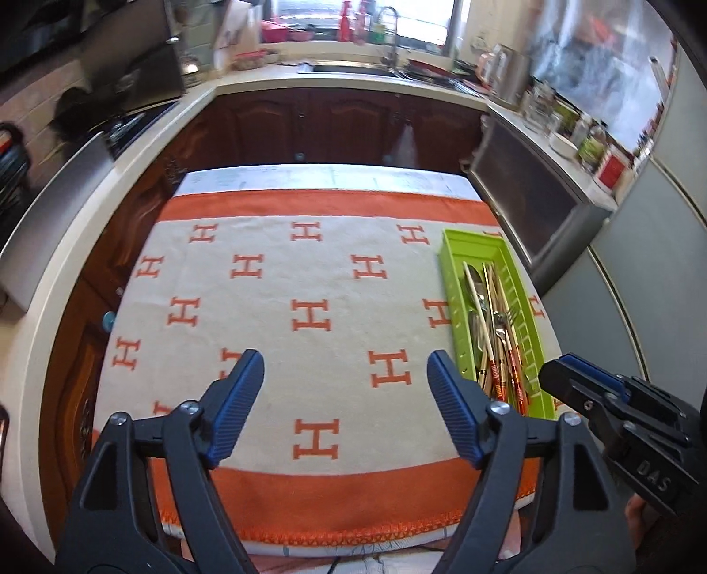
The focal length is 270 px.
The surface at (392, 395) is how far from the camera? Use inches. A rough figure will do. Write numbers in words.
eleven inches
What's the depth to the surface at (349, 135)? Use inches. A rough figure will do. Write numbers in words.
thirty-eight inches
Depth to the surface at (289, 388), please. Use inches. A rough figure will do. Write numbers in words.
eleven inches
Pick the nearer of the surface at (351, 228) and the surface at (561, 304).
the surface at (351, 228)
